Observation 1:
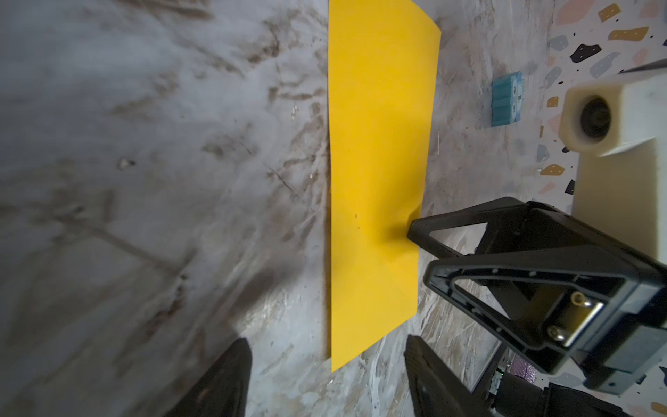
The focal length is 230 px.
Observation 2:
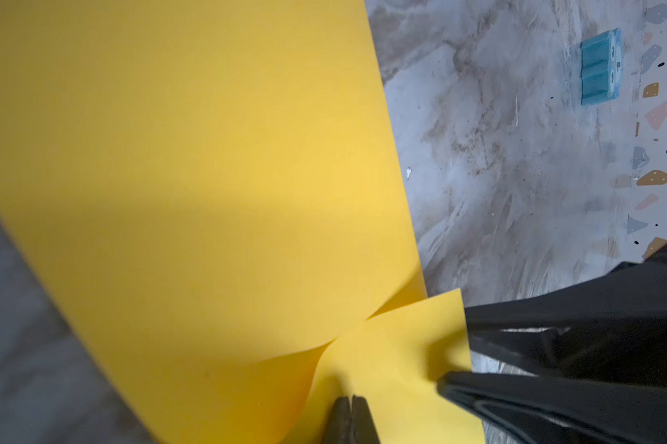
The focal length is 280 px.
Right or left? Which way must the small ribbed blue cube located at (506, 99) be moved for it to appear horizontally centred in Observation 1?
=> Left
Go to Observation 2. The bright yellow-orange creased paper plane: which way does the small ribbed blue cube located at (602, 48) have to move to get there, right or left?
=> Left
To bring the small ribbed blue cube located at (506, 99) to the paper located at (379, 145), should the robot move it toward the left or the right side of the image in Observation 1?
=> Left
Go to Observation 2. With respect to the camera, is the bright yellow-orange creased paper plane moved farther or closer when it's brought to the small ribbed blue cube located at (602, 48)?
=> Farther
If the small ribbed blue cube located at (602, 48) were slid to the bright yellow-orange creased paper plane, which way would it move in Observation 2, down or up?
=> Down
